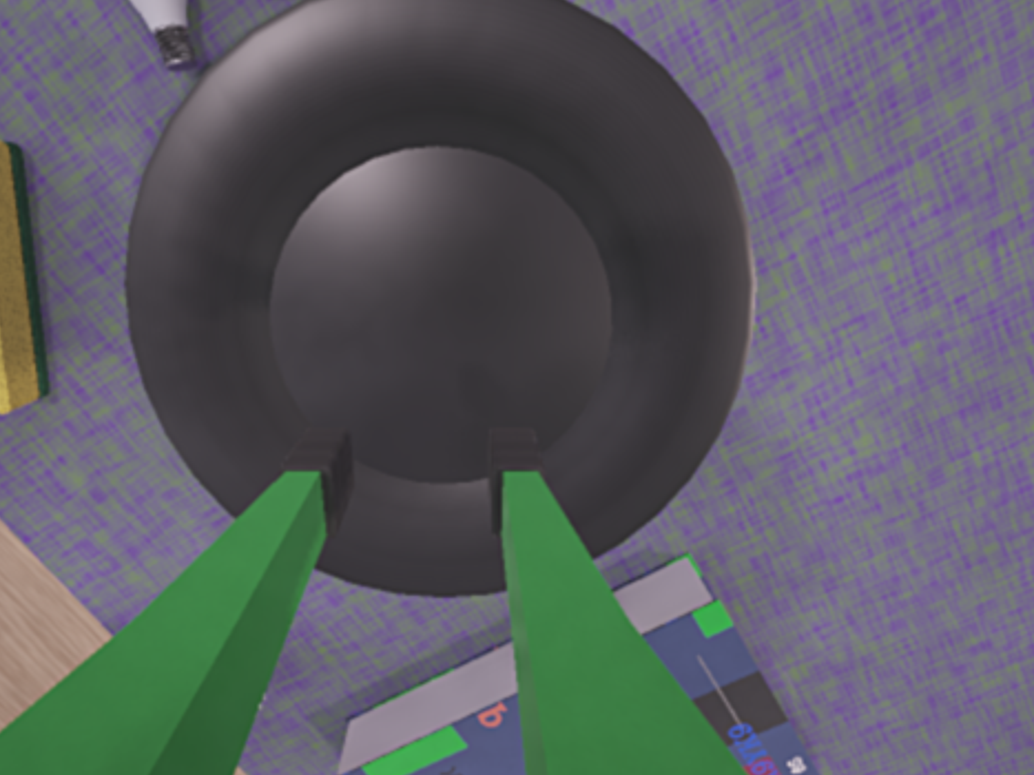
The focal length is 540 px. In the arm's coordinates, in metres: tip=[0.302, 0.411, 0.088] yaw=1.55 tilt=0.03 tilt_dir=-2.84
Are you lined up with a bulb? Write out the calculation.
Bulb: pixel (162, 9)
Where the gripper would land: (445, 337)
Offset right in the picture ≈ -0.098 m
Offset up in the picture ≈ 0.121 m
Picture right, in the arm's axes = (cos(yaw), sin(yaw)) = (cos(1.55), sin(1.55)) = (0.021, 1.000)
Picture up, in the arm's axes = (-sin(yaw), cos(yaw)) = (-1.000, 0.021)
Move = offset right × picture right + offset up × picture up = -0.098 × (0.021, 1.000) + 0.121 × (-1.000, 0.021) = (-0.123, -0.095) m
Target = tip + move = (0.302, 0.411) + (-0.123, -0.095) = (0.179, 0.316) m
Distance to move = √((-0.123)² + (-0.095)²) = 0.155 m
Lined up (within 0.02 m)? 0.155 ≥ 0.02, so no
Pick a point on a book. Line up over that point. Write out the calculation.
Book: pixel (470, 760)
Where the gripper would land: (445, 337)
Offset right in the picture ≈ 0.010 m
Offset up in the picture ≈ -0.207 m
Picture right, in the arm's axes = (cos(yaw), sin(yaw)) = (cos(1.55), sin(1.55)) = (0.021, 1.000)
Picture up, in the arm's axes = (-sin(yaw), cos(yaw)) = (-1.000, 0.021)
Move = offset right × picture right + offset up × picture up = 0.010 × (0.021, 1.000) + (-0.207) × (-1.000, 0.021) = (0.207, 0.006) m
Target = tip + move = (0.302, 0.411) + (0.207, 0.006) = (0.509, 0.417) m
Distance to move = √(0.207² + 0.006²) = 0.207 m
Lined up already (within 0.02 m)? 0.207 ≥ 0.02, so no
